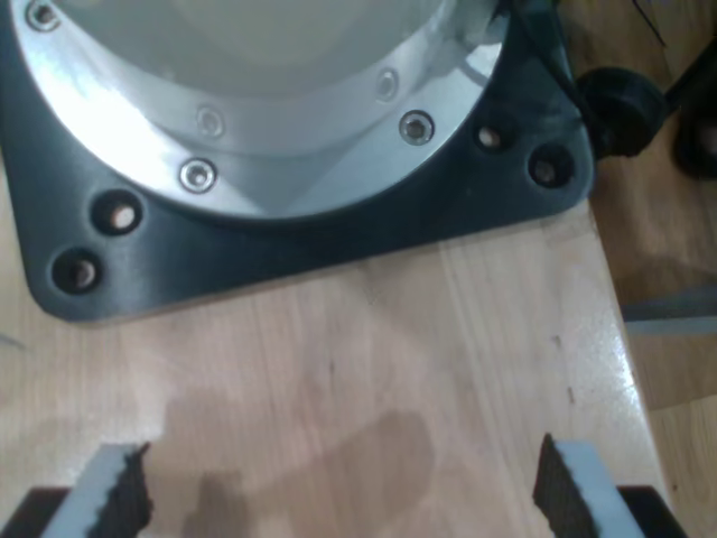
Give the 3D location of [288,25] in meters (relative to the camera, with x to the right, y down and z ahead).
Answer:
(-0.013, -0.045, 0.123)

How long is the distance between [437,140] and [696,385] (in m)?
0.978

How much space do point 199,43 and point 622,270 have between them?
1.006m

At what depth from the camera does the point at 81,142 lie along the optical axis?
163 mm

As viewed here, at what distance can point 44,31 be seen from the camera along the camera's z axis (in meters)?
0.164

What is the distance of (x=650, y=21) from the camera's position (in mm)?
1073

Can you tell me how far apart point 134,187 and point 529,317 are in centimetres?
10.9

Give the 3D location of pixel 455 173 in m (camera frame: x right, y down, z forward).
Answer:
(0.026, -0.027, 0.183)

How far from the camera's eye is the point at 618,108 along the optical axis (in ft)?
0.609

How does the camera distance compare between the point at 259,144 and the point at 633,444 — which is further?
the point at 633,444

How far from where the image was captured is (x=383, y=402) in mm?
179

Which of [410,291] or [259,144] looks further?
[410,291]

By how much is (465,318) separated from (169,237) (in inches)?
3.16

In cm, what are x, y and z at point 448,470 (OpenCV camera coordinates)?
(2.3, 5.1, 17.9)

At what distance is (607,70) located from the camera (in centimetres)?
18.9

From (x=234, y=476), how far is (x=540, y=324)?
0.294 ft

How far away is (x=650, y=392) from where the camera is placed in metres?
0.999

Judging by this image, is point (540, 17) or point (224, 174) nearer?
point (224, 174)

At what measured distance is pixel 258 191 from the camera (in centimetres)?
16.6

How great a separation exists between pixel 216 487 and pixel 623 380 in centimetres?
11.1

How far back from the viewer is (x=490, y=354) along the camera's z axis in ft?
0.600
